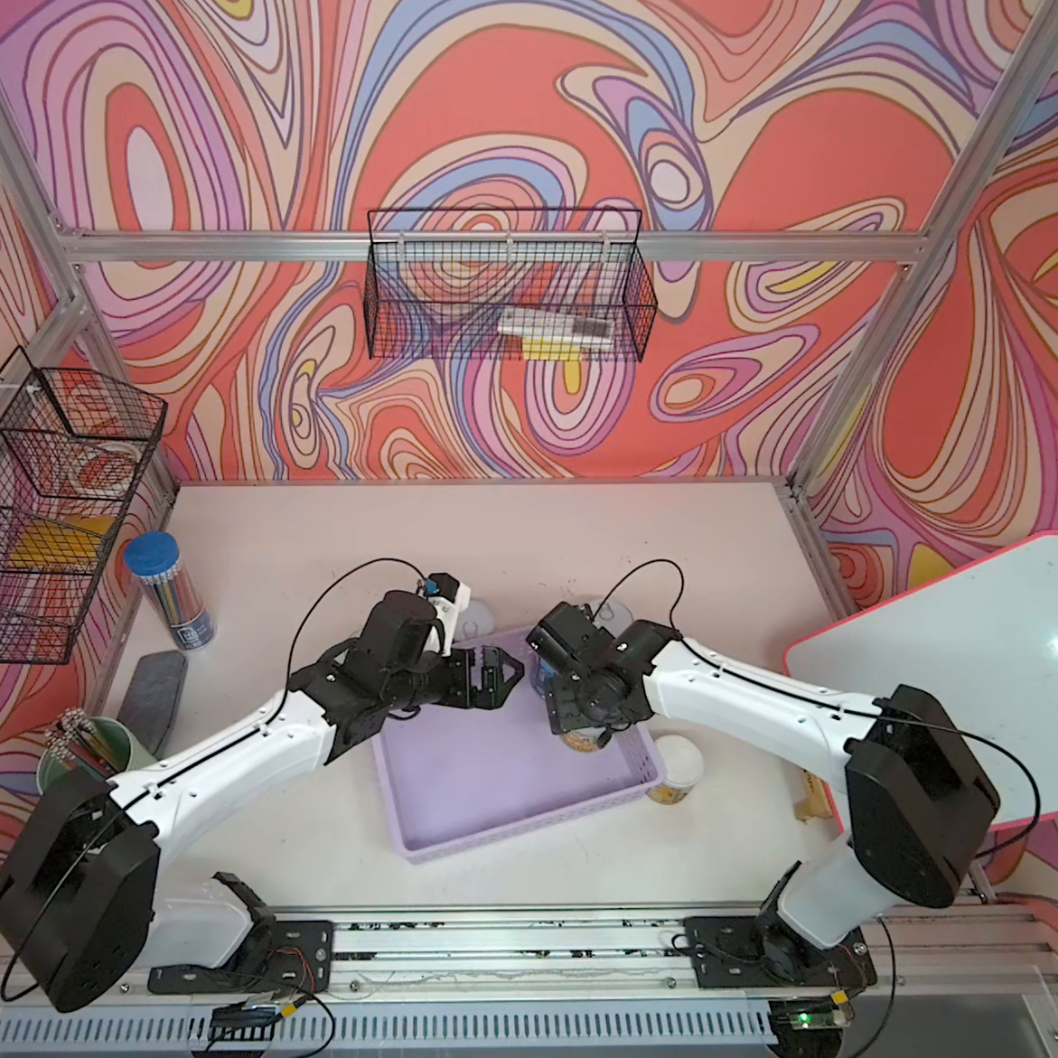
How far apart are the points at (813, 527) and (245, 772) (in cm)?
111.7
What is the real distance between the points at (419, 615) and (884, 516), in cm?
81.5
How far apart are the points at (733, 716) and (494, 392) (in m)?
0.727
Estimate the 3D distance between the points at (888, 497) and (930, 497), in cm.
9.4
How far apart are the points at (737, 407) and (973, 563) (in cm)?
46.5
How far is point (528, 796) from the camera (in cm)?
86.9
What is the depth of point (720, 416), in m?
1.158
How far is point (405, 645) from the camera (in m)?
0.643
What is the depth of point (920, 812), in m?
0.441
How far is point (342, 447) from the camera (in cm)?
121.0
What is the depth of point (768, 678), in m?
0.539
